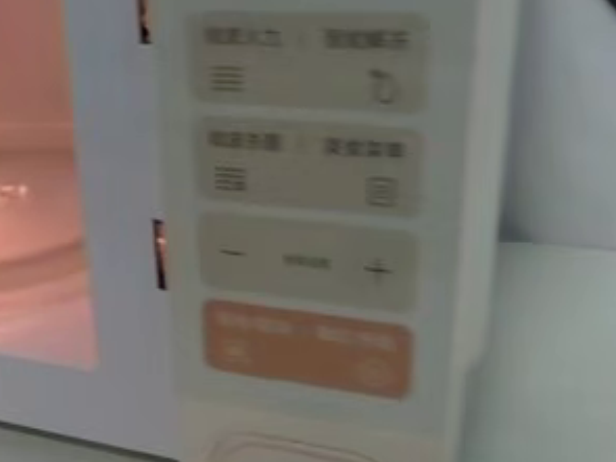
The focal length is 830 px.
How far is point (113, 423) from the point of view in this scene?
289 millimetres

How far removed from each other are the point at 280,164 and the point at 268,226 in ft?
0.06

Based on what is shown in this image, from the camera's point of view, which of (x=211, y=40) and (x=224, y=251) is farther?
(x=224, y=251)

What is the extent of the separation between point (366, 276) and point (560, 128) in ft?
1.01

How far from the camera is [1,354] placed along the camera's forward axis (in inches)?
11.63

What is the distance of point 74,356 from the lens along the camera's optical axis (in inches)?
11.60

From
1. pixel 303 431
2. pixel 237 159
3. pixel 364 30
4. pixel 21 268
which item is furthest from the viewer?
pixel 21 268

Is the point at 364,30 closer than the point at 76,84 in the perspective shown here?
Yes

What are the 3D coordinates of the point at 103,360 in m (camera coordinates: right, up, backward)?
(-0.069, -0.043, -0.271)

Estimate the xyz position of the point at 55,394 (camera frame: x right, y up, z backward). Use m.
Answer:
(-0.093, -0.060, -0.294)

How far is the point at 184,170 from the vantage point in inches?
8.47

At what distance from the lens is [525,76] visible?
1.572ft

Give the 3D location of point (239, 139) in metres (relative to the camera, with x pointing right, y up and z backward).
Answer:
(-0.018, 0.023, -0.208)

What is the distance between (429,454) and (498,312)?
0.21 metres

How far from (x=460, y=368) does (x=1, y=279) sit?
0.687ft

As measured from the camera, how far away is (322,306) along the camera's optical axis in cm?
22.1

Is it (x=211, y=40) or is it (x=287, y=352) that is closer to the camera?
(x=211, y=40)

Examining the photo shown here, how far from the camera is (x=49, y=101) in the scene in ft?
1.80

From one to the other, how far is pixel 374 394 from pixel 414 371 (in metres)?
0.01

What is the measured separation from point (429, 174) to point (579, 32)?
30.2cm

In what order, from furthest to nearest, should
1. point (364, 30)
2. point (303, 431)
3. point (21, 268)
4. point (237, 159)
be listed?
1. point (21, 268)
2. point (303, 431)
3. point (237, 159)
4. point (364, 30)

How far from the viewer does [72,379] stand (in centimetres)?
29.0

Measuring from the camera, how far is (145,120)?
214 mm
